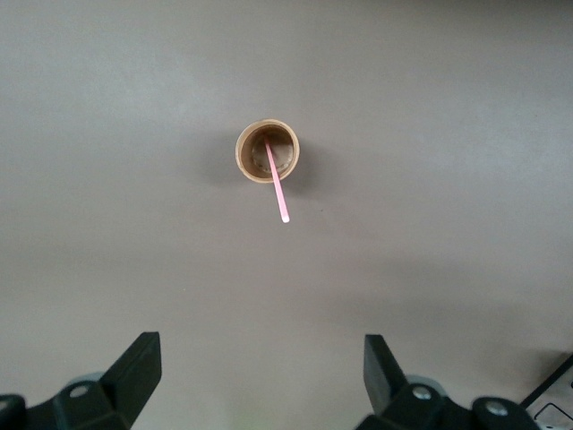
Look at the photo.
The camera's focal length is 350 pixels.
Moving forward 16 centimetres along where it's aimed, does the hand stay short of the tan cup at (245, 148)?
Yes

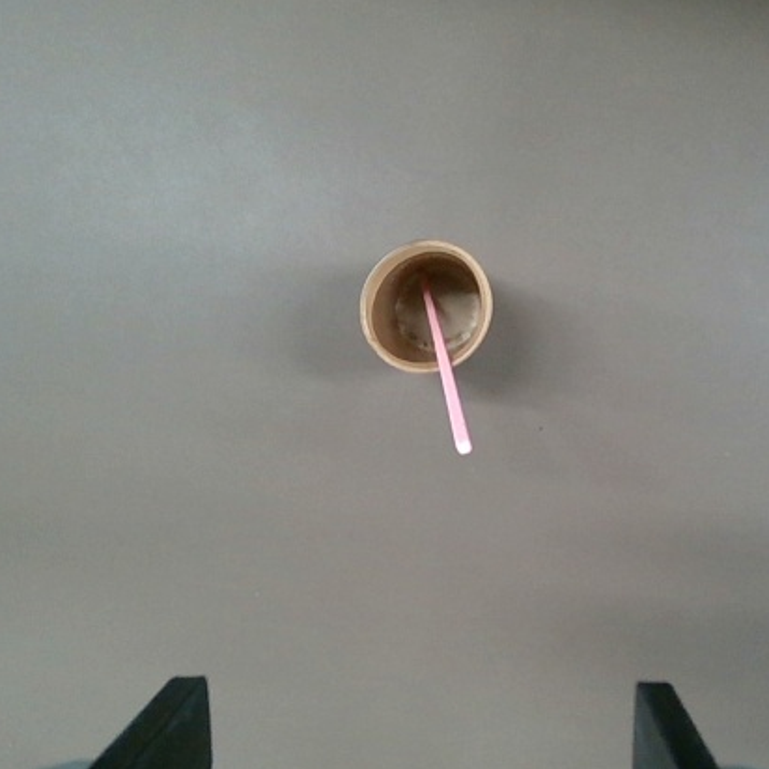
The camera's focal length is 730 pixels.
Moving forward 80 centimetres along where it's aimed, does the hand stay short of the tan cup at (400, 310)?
No

